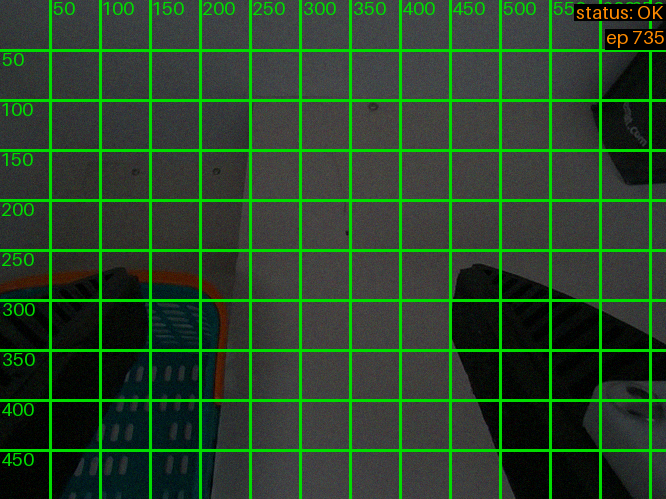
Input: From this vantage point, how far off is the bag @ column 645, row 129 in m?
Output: 0.504
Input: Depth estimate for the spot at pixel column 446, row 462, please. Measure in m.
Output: 0.397
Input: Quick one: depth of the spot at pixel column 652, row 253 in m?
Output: 0.497
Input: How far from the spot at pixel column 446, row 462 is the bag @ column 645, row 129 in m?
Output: 0.447
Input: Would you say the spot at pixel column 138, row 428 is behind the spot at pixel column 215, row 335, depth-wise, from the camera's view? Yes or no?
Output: yes
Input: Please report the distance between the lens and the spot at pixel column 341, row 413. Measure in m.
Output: 0.415
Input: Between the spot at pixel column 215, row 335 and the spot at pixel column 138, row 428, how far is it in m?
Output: 0.236
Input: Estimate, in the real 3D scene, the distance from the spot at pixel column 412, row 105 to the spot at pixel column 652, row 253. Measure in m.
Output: 0.350
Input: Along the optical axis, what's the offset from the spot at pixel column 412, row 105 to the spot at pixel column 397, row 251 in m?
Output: -0.105
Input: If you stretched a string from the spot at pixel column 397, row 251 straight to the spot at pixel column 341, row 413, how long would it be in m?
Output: 0.188
